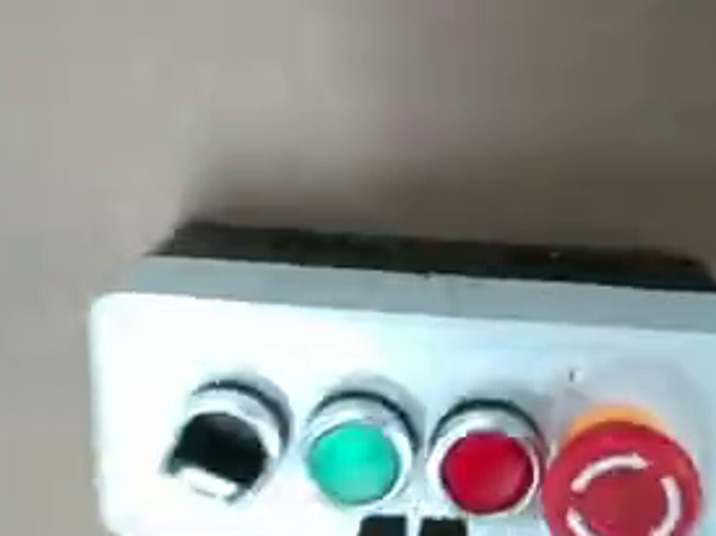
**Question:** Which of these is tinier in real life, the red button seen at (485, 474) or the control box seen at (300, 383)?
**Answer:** The red button

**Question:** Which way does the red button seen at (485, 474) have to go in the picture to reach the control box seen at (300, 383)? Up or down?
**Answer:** Up

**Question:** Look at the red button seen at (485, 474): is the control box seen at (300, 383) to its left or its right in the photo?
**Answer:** Left

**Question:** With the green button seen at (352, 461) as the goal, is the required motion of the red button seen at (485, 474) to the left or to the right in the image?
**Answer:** Left

